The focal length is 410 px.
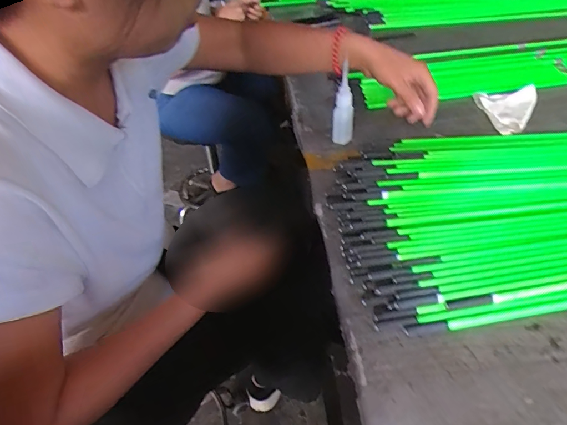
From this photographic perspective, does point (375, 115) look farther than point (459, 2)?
No

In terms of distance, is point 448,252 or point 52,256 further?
point 448,252

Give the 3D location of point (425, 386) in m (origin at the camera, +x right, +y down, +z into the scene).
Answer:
(0.110, 0.135, 0.316)

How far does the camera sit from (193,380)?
2.901 ft

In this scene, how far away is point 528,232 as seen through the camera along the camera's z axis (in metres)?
0.42

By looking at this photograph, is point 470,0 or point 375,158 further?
point 470,0

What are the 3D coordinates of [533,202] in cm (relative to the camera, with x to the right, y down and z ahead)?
(27.8, -1.1, 45.1)

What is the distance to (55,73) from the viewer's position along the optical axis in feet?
1.02

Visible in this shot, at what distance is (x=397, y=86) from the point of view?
587 mm

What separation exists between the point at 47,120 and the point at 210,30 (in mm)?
341

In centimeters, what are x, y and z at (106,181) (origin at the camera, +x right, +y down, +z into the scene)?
(-18.3, -3.2, 42.1)

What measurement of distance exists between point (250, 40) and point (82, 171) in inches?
17.38

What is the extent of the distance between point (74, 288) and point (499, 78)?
2.425ft

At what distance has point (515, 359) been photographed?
12.99 inches

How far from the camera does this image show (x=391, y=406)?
0.999 feet

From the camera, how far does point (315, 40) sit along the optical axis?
889 millimetres

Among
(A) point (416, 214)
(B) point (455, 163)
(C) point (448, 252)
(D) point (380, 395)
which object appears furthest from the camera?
(B) point (455, 163)

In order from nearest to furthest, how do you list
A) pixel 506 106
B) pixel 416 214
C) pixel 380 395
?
pixel 380 395 < pixel 416 214 < pixel 506 106

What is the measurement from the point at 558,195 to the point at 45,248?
51.9 centimetres

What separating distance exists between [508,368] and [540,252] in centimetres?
13.4

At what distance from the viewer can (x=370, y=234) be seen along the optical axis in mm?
434

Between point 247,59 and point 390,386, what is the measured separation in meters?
0.60

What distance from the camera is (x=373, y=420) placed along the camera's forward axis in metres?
0.30
